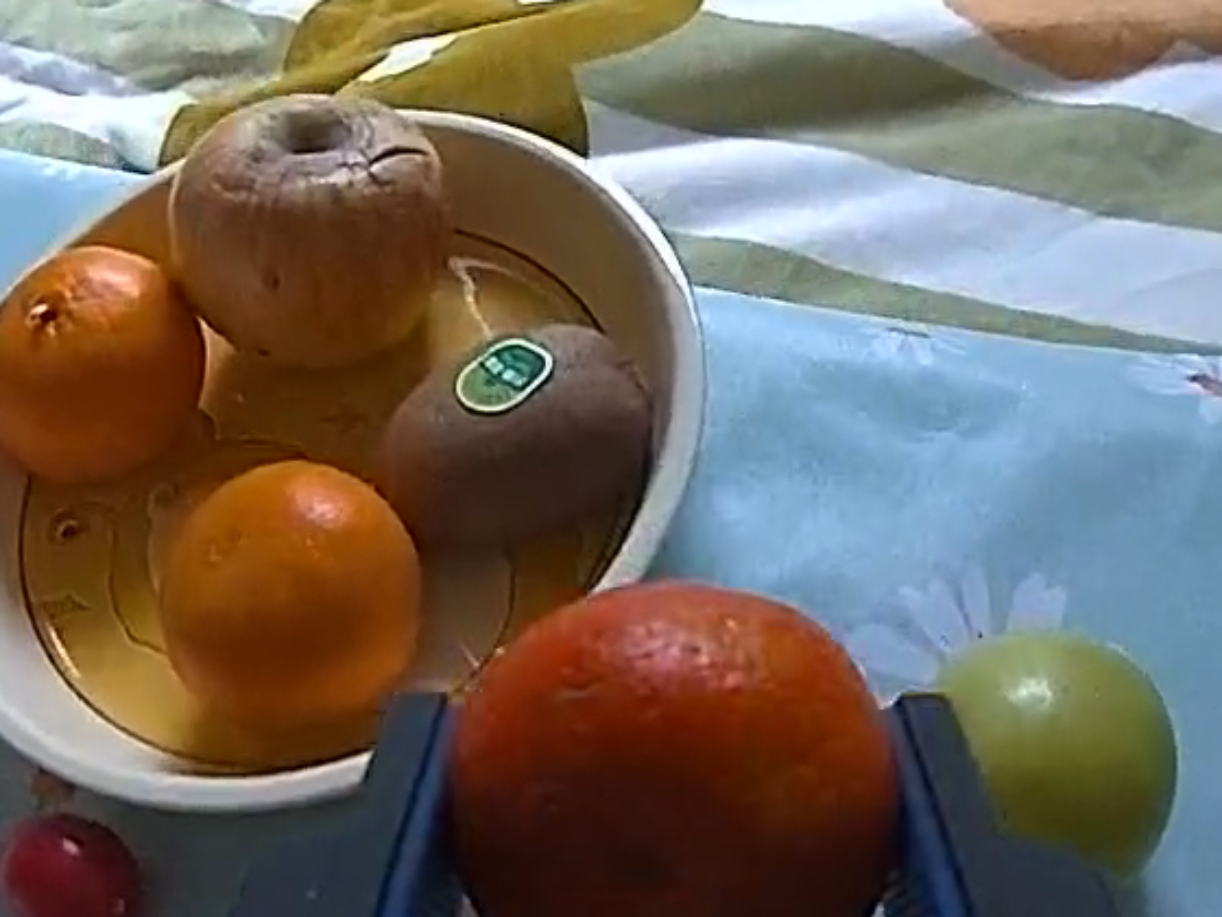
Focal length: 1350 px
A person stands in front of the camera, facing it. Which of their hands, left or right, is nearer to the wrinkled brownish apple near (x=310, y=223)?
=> right
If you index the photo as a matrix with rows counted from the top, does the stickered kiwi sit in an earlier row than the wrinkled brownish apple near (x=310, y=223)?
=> no
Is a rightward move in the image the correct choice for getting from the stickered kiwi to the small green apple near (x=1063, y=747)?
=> yes
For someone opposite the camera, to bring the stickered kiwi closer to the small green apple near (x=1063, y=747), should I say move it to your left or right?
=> left
